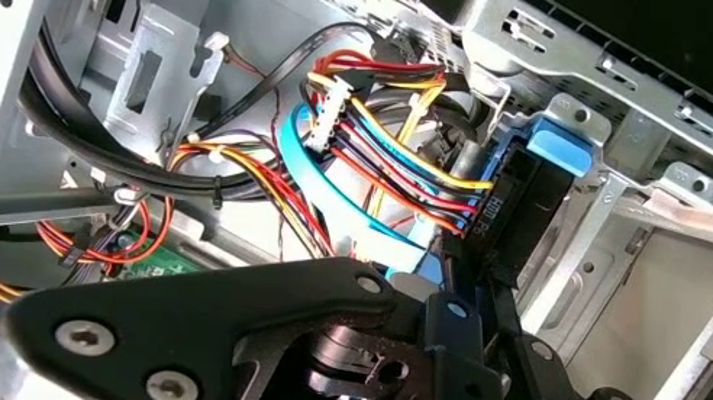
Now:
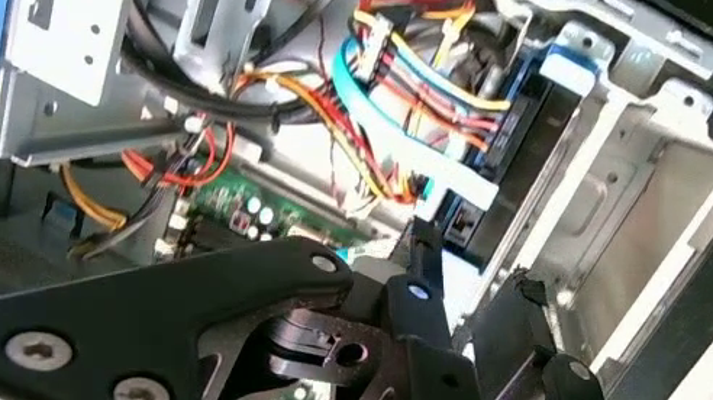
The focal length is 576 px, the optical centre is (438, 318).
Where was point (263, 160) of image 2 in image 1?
[204, 238]
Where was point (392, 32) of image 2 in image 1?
[351, 97]
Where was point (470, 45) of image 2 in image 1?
[438, 123]
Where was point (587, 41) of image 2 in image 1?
[580, 114]
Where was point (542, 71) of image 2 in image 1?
[530, 147]
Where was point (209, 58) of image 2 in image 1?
[146, 126]
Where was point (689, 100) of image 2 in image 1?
[698, 186]
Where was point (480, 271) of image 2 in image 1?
hidden
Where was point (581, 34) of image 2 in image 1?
[574, 106]
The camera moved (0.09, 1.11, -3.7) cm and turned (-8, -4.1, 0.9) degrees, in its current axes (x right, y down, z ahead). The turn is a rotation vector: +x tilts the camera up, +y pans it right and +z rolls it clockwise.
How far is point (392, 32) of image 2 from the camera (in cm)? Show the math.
In image 1: (351, 97)
Lens distortion: small
Without the rotation = (351, 97) rotated by (8, 4.1, -0.9) degrees = (384, 2)
Shift in y = 2 - 32 = -30 px
Pixels from centre = 2 - 318 = -316 px
Depth = (focal length * move down - pixels from centre * move ahead) / shift = (576 * 1.11 - (-316) * (-3.7)) / (-30) = (639.36 - 1169.2) / (-30) = -529.84 / (-30) = 17.7 cm
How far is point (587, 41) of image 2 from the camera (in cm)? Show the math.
In image 1: (580, 114)
Lens distortion: small
Without the rotation = (580, 114) rotated by (8, 4.1, -0.9) degrees = (631, 10)
Shift in x = 631 - 587 = 44 px
Pixels from centre = 631 - 438 = 193 px
Depth = (focal length * move right - pixels from centre * move ahead) / shift = (576 * 0.09 - 193 * (-3.7)) / 44 = (51.84 - (-714.1)) / 44 = 765.94 / 44 = 17.4 cm
